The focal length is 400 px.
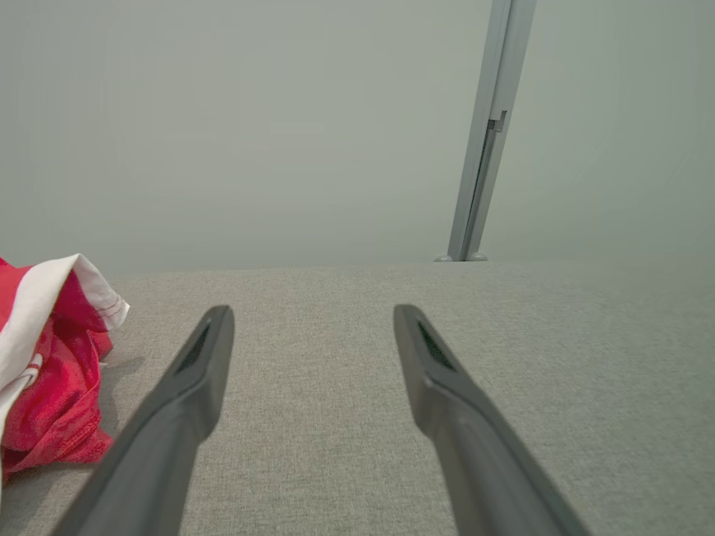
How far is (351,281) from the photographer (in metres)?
0.424

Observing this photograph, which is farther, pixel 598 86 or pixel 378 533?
pixel 598 86

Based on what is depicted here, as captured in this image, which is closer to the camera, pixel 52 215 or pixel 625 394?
pixel 625 394

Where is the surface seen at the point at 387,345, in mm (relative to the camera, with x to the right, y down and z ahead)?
(23, 60, 317)

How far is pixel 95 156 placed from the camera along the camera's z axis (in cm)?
58.7

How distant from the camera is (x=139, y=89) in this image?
0.559 meters

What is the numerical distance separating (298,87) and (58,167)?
39.3 centimetres

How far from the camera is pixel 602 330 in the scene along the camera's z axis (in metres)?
0.354

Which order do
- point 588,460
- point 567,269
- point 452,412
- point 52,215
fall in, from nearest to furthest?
point 452,412 < point 588,460 < point 567,269 < point 52,215

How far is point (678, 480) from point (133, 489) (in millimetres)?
281

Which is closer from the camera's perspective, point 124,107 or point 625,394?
point 625,394

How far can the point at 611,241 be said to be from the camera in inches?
32.87

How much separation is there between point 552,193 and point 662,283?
0.353m

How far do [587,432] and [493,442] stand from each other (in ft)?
0.754

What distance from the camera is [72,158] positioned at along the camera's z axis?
583 mm

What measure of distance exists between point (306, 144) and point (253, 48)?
158 millimetres

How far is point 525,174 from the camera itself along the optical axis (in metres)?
0.743

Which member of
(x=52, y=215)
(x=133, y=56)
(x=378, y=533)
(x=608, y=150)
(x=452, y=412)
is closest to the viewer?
(x=452, y=412)

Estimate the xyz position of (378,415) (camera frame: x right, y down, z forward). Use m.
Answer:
(0.012, 0.091, 0.253)

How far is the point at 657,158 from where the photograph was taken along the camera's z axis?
2.502 feet

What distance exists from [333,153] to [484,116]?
0.254m

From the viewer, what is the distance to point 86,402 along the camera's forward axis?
197 mm

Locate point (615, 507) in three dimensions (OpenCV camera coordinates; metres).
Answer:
(0.130, 0.121, 0.213)
